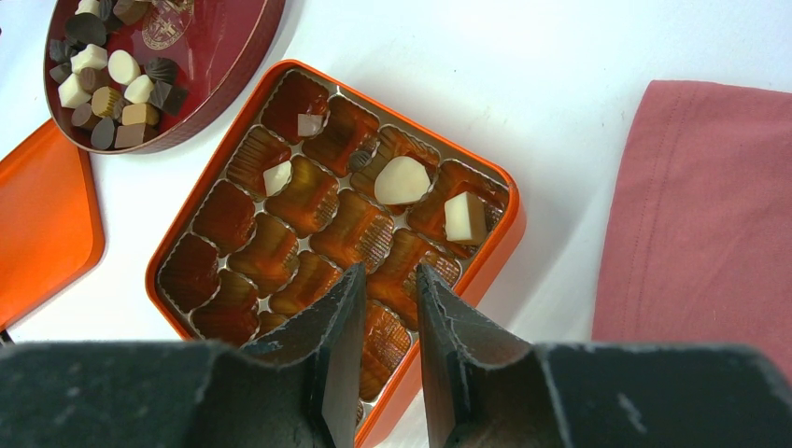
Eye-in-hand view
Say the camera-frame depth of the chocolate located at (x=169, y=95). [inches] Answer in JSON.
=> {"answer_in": 14.0}
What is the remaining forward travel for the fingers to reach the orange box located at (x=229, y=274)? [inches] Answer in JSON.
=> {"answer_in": 2.3}
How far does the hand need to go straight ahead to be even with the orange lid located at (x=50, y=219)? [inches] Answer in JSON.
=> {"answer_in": 7.0}
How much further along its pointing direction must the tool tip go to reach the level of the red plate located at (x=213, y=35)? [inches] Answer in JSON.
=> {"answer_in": 11.2}
